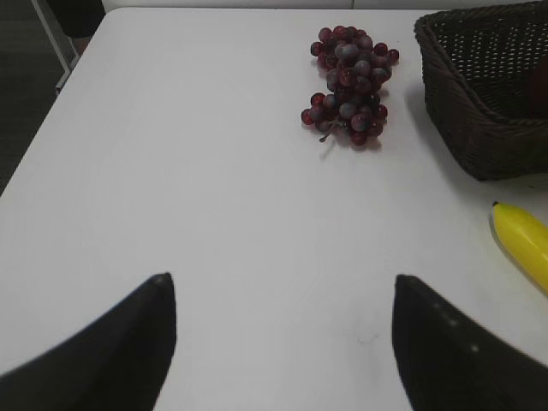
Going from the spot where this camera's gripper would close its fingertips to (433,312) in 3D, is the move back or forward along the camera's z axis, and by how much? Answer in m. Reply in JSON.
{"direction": "back", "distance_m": 0.026}

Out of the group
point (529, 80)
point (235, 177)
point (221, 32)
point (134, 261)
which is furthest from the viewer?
point (221, 32)

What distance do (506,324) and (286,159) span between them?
240 mm

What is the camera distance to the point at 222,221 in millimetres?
385

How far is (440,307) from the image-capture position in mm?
96

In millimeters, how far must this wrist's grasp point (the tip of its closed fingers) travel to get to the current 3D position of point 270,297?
224

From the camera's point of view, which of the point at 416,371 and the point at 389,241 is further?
the point at 389,241

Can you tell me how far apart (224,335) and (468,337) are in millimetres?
261

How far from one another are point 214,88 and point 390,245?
0.280m

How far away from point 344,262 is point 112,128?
0.287 meters

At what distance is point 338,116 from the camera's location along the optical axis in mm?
435

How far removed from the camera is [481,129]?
348 mm

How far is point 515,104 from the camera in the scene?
0.469 m

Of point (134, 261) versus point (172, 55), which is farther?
point (172, 55)

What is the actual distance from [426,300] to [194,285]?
0.271 metres

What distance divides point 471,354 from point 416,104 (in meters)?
0.451

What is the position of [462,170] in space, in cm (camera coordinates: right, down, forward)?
(18.7, -2.3, 42.5)

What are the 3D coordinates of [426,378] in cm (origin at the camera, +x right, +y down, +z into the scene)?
(3.4, 4.2, 9.6)

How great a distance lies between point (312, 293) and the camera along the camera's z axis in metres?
0.341

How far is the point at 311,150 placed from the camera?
442mm

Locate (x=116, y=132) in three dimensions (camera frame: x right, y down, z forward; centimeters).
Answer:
(-17.3, -6.6, 45.6)

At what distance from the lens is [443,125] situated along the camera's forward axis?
43.2 centimetres

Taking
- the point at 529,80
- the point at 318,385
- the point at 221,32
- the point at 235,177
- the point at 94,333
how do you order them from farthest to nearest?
the point at 221,32 → the point at 529,80 → the point at 235,177 → the point at 318,385 → the point at 94,333

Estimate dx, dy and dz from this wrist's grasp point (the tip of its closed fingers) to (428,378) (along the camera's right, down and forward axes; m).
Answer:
(0.032, 0.009, -0.025)

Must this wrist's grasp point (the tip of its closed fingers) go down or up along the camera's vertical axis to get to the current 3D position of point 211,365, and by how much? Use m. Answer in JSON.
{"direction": "down", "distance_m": 0.092}

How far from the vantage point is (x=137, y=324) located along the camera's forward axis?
0.301 ft

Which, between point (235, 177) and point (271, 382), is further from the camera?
point (235, 177)
